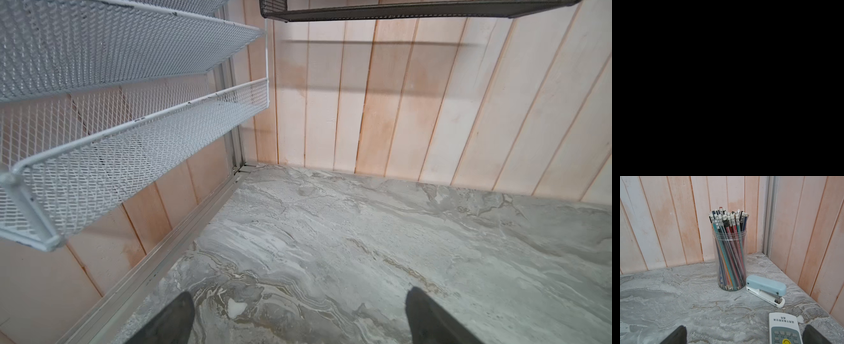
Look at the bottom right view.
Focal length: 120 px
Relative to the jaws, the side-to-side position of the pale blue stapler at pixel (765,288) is 5.2 centimeters right.
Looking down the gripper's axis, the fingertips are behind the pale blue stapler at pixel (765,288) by 16.6 centimeters.
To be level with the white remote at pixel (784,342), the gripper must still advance 6.2 centimeters.
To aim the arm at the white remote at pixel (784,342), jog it 6.9 centimeters right and 11.4 centimeters down.
